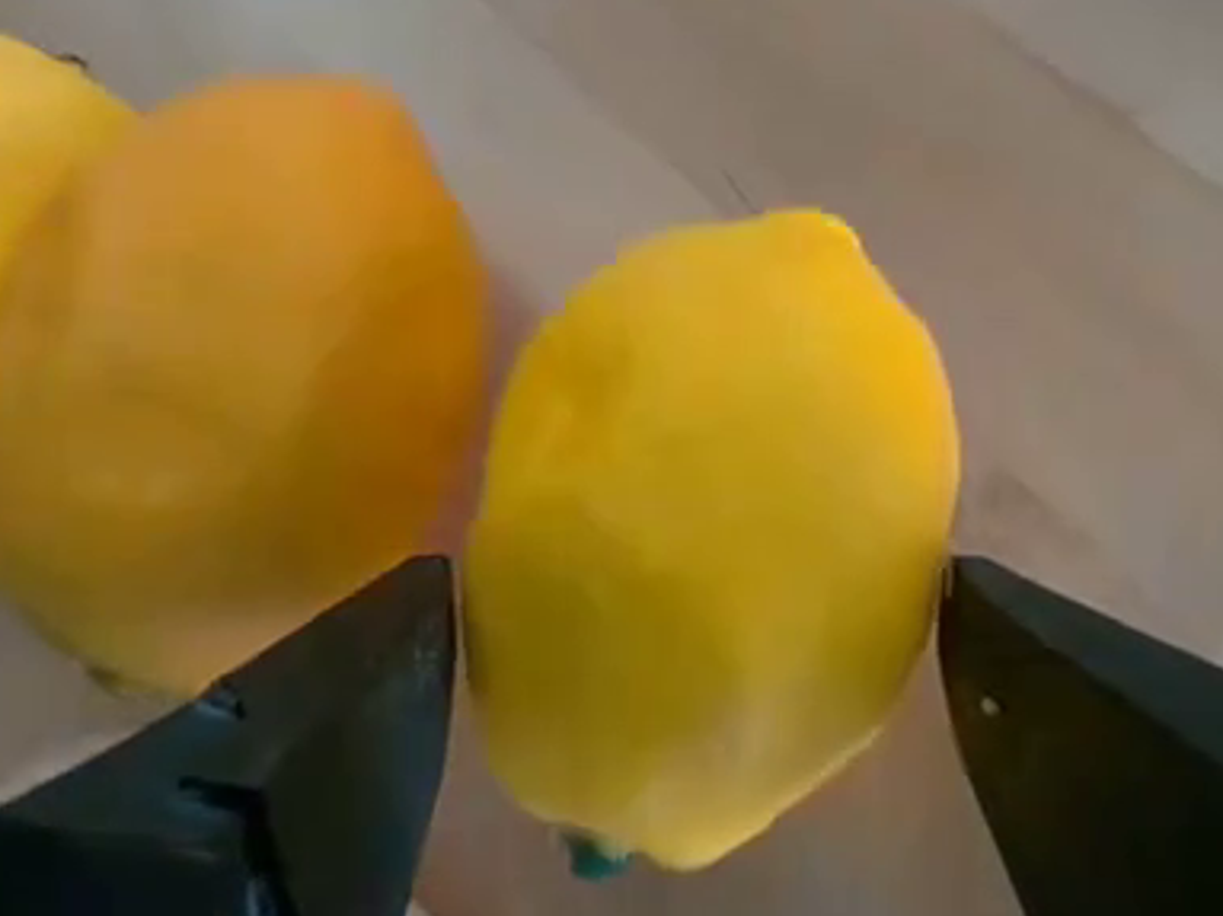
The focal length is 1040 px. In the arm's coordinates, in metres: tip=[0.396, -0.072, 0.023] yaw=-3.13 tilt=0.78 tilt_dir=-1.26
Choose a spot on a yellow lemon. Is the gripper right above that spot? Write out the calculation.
Yellow lemon: at (713, 531)
Going straight down, the gripper lands at: (713, 603)
Error right in the picture: about 0.004 m
Error up in the picture: about 0.003 m
Picture right, in the arm's axes = (cos(yaw), sin(yaw)) = (cos(-3.13), sin(-3.13)) = (-1.000, -0.012)
Picture up, in the arm's axes = (-sin(yaw), cos(yaw)) = (0.012, -1.000)
Move = error right * picture right + error up * picture up = 0.004 * (-1.000, -0.012) + 0.003 * (0.012, -1.000) = (-0.004, -0.003) m
Target = tip + move = (0.396, -0.072) + (-0.004, -0.003) = (0.392, -0.075) m
Length of the move = sqrt((-0.004)^2 + (-0.003)^2) = 0.005 m
Lined up (within 0.02 m)? 0.005 < 0.02, so yes
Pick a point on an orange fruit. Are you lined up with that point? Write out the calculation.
Orange fruit: at (218, 371)
Going straight down, the gripper lands at: (713, 603)
Error right in the picture: about -0.044 m
Error up in the picture: about 0.021 m
Picture right, in the arm's axes = (cos(yaw), sin(yaw)) = (cos(-3.13), sin(-3.13)) = (-1.000, -0.012)
Picture up, in the arm's axes = (-sin(yaw), cos(yaw)) = (0.012, -1.000)
Move = error right * picture right + error up * picture up = -0.044 * (-1.000, -0.012) + 0.021 * (0.012, -1.000) = (0.044, -0.020) m
Target = tip + move = (0.396, -0.072) + (0.044, -0.020) = (0.440, -0.092) m
Length of the move = sqrt(0.044^2 + (-0.020)^2) = 0.048 m
Lined up (within 0.02 m)? 0.048 >= 0.02, so no
